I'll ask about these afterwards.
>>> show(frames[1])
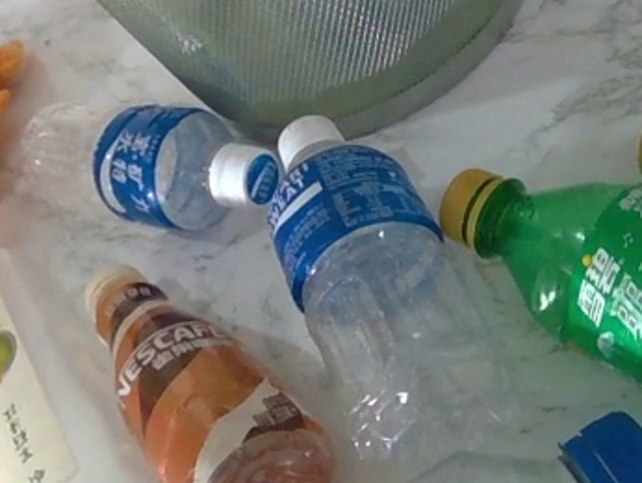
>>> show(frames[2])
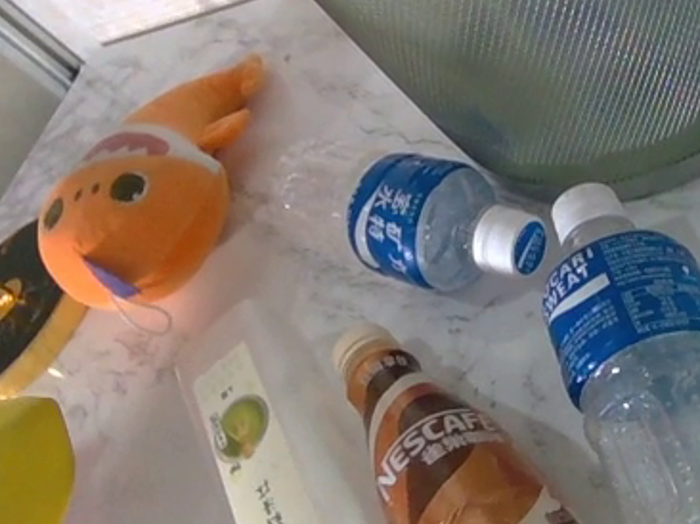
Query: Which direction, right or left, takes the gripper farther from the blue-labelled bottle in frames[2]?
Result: left
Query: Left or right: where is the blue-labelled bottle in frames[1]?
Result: left
